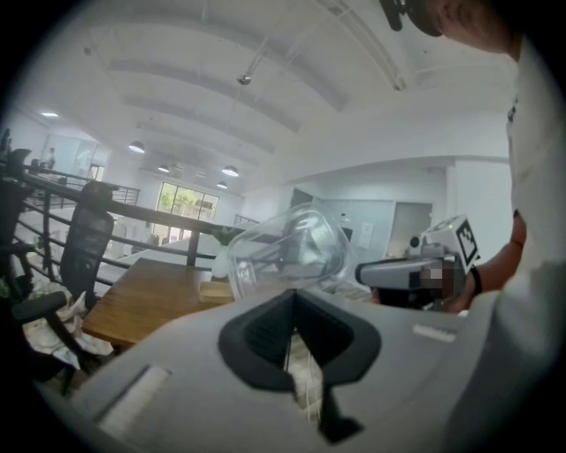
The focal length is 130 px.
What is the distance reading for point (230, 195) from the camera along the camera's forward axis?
6.648 m

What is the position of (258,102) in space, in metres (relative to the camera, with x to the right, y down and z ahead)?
(-0.742, -3.037, 2.609)

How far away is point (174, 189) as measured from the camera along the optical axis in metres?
5.623

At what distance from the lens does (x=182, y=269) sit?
2.254ft

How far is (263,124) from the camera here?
341.7 cm

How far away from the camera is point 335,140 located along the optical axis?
2.159 metres

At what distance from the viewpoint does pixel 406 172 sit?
253.9 cm

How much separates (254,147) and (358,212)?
4.349 m

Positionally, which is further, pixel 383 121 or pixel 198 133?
pixel 198 133

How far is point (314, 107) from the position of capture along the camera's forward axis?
250.2 centimetres

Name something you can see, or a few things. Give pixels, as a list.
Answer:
- container (288,252)

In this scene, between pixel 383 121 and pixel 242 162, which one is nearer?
pixel 383 121

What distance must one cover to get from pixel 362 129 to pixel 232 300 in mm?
2609

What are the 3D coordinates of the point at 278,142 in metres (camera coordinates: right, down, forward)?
(-0.356, -2.832, 4.198)

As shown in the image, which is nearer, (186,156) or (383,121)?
(383,121)

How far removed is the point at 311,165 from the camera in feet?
8.546

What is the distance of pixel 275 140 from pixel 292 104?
165.7 cm

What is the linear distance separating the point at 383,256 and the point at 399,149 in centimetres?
257.8
